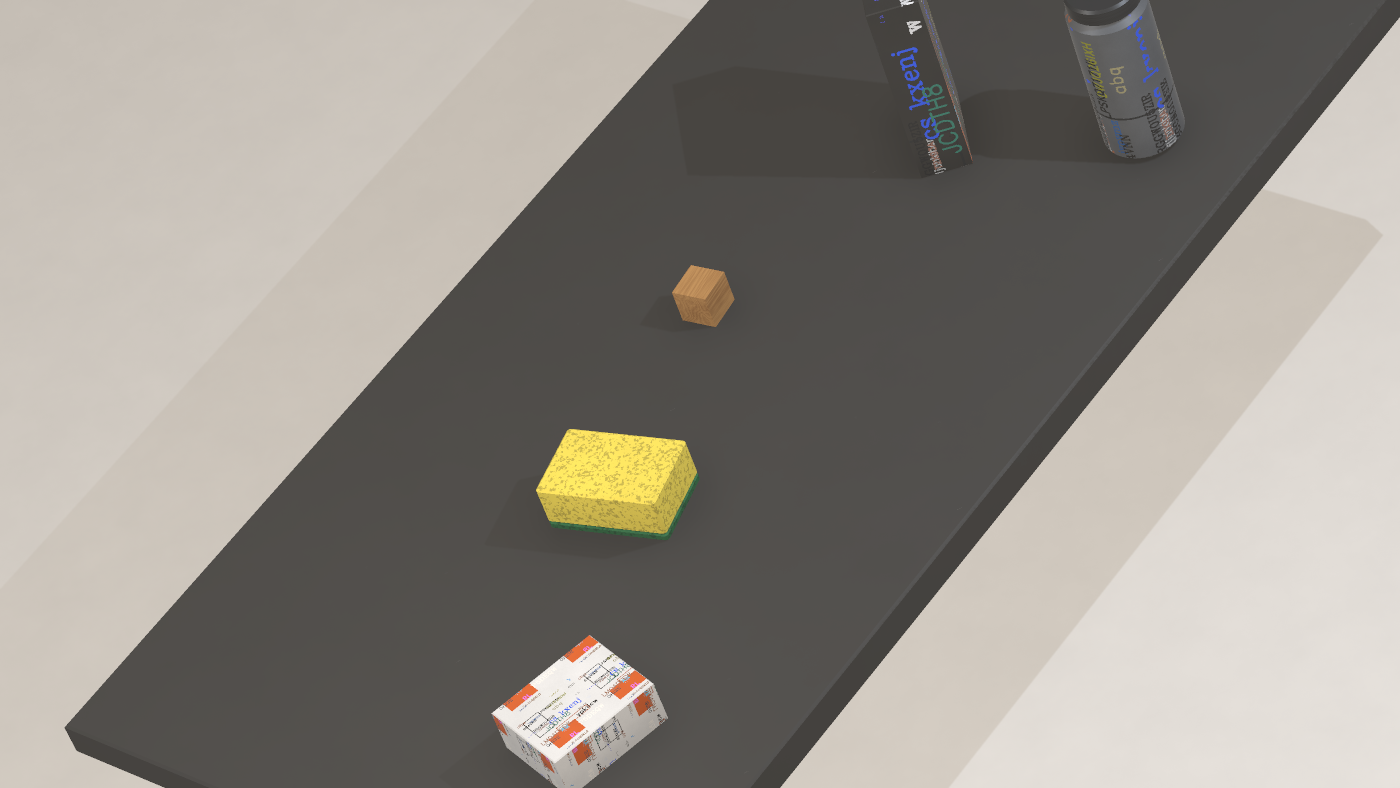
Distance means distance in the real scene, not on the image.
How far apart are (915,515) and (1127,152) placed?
359 mm

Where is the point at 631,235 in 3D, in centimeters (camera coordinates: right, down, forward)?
(-5.1, -11.9, 453.9)

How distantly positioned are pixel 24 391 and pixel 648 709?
1.53 metres

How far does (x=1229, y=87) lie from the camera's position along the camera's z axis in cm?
447.0

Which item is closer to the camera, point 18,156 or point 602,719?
point 602,719

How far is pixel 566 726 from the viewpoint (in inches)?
163.23

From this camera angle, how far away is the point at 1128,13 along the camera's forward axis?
434.7 cm

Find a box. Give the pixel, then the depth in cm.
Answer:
(920,83), 443.0 cm

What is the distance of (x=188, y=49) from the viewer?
19.161 ft

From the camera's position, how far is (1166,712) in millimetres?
4891

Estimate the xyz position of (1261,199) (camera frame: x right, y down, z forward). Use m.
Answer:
(0.490, -0.170, 5.280)

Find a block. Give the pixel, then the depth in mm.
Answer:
[703,296], 4425 mm

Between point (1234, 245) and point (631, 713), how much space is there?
125.9cm

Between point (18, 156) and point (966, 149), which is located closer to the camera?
point (966, 149)

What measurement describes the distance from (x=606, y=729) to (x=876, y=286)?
460mm

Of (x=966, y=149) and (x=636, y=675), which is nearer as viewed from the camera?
(x=636, y=675)

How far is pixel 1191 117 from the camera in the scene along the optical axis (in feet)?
14.63

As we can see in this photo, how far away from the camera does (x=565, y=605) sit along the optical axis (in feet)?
14.05

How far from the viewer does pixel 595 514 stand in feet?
14.14
